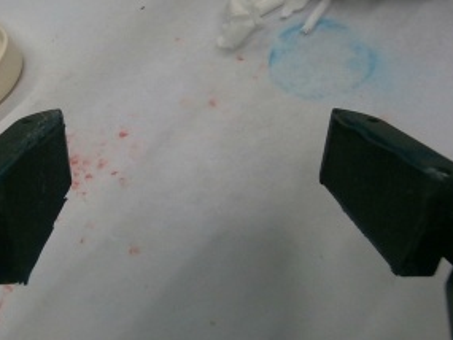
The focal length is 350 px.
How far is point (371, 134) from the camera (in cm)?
8.4
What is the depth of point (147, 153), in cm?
15.9
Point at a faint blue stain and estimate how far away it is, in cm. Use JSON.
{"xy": [325, 62], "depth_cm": 15.6}
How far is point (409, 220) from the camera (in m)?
0.072
